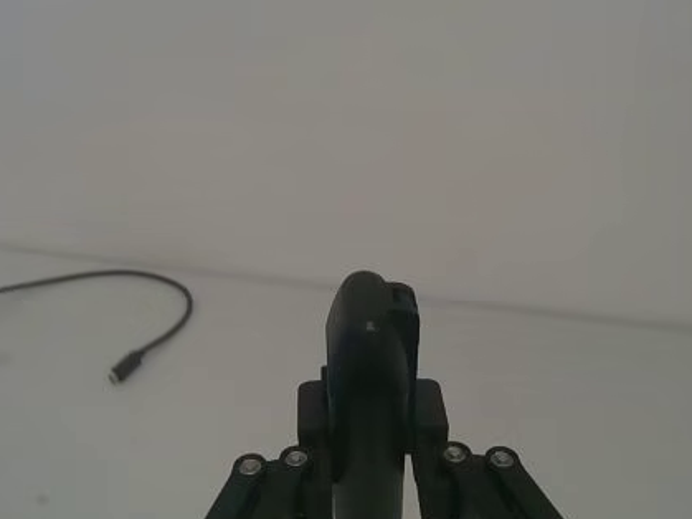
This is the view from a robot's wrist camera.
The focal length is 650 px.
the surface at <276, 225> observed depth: 24.9 in
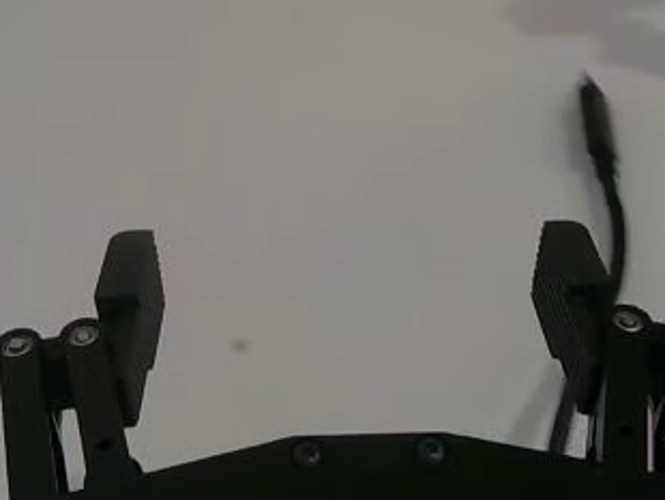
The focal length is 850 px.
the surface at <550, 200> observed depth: 10.9 in
